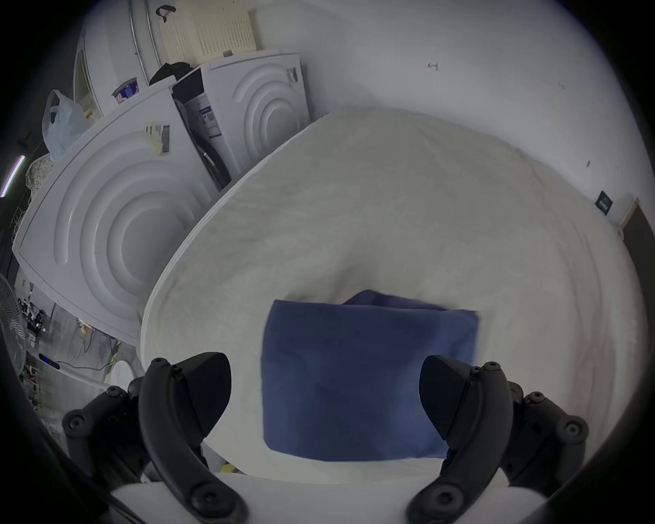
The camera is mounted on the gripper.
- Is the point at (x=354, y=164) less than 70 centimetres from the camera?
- yes
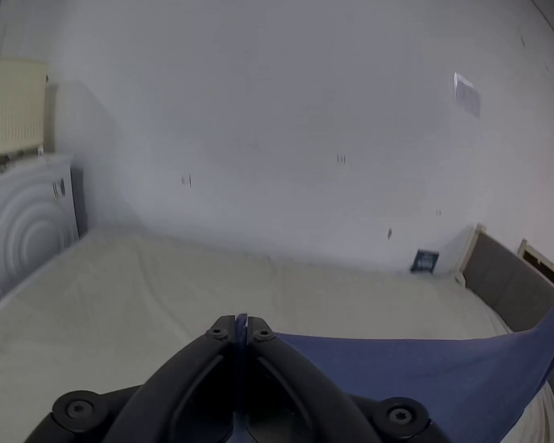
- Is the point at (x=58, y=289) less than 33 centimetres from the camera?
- no
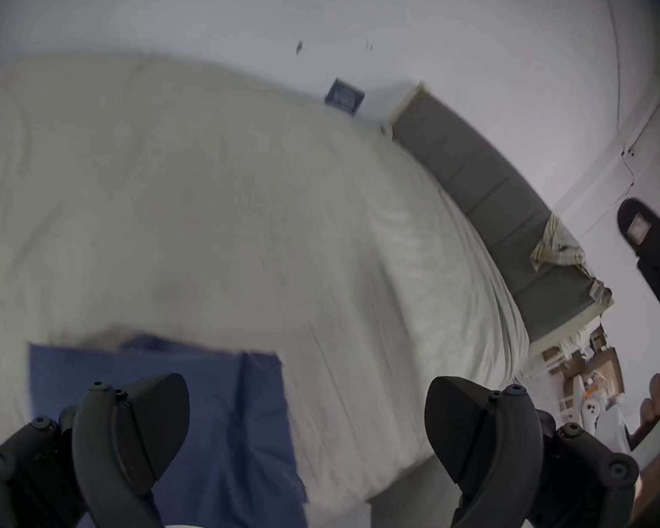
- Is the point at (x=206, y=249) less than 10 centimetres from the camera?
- no
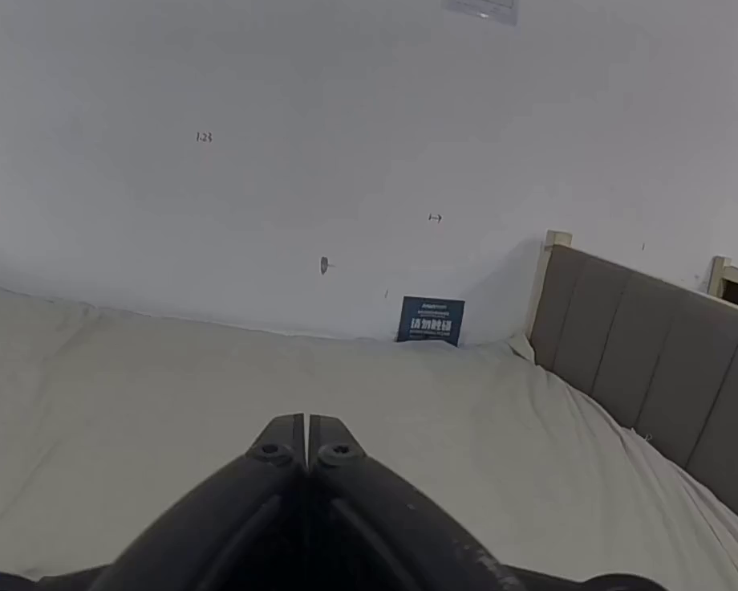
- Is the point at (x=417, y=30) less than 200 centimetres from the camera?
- yes
